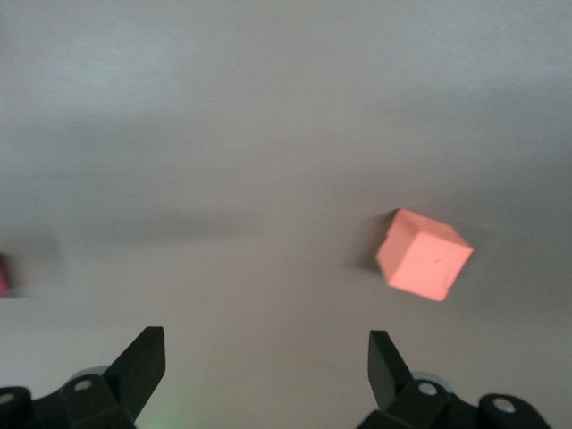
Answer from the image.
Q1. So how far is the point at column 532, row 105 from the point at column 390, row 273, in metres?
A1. about 0.209 m

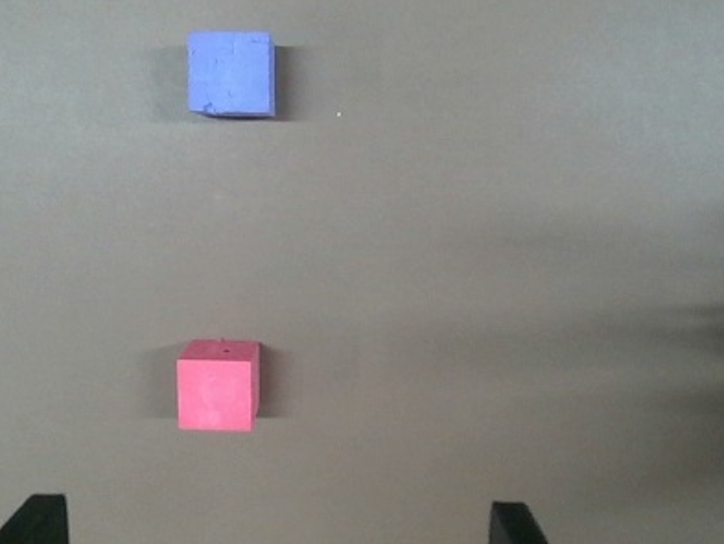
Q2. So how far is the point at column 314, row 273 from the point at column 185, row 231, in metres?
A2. about 0.116 m

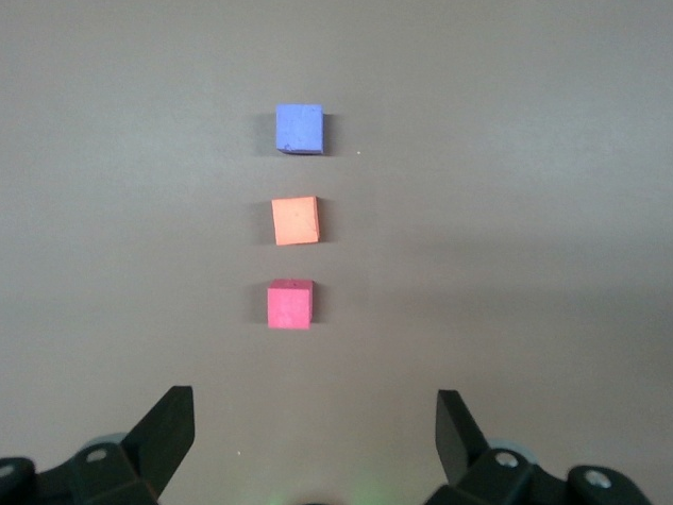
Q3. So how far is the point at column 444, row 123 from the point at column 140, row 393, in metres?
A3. about 0.647 m

